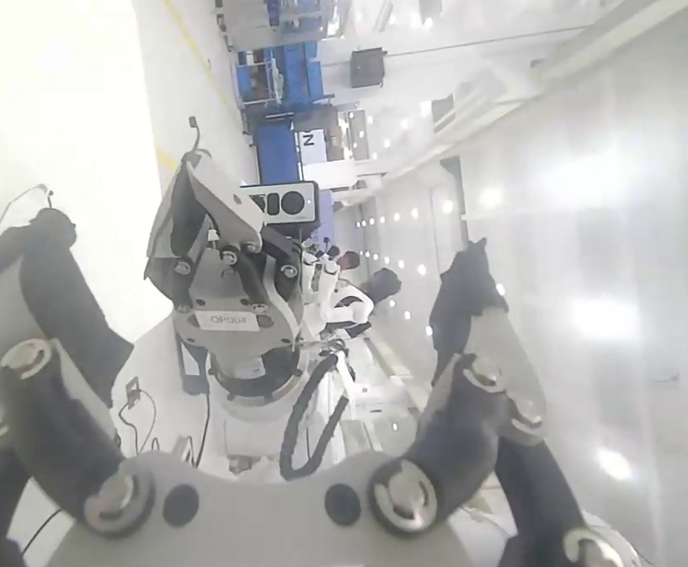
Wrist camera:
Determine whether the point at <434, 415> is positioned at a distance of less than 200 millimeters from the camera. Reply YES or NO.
YES
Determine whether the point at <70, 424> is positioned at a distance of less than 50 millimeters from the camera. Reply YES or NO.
NO
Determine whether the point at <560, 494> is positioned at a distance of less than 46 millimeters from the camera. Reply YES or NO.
NO
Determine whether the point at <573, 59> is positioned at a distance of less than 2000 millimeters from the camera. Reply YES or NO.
NO
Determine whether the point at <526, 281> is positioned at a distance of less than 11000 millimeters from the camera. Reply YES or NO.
YES
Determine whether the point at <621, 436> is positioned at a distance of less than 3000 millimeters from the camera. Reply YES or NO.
NO
